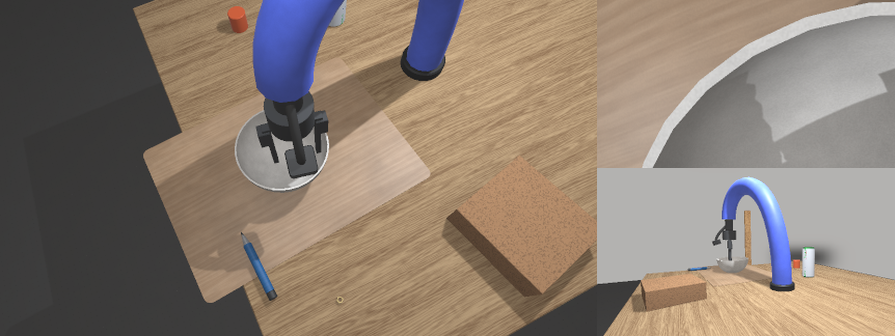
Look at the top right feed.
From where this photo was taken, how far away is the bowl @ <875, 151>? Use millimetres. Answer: The depth is 137 mm.
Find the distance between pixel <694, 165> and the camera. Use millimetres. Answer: Looks like 115 mm.
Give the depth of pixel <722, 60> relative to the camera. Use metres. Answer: The camera is 0.151 m from pixel <722, 60>.
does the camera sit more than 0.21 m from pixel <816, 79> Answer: No.
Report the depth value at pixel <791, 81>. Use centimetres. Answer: 11.6 cm, roughly.
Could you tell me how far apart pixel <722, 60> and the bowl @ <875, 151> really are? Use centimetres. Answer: Best guess: 8.0 cm.
